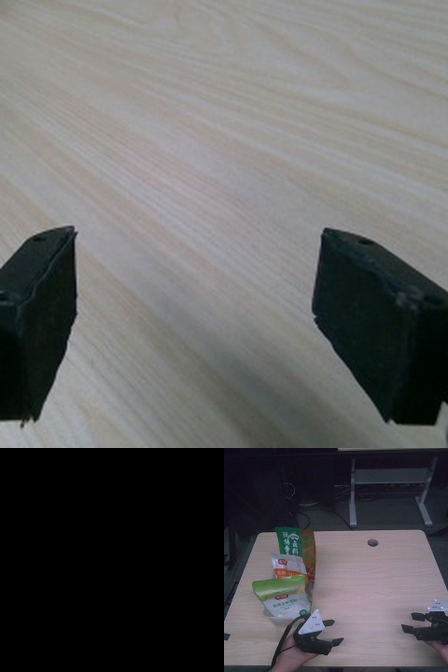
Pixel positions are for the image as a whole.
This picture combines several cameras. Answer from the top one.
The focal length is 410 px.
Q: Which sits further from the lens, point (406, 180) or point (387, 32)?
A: point (387, 32)
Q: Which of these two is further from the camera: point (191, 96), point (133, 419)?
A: point (191, 96)
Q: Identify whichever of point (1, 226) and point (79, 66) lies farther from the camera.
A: point (79, 66)
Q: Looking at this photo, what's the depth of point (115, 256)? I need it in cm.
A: 15.9
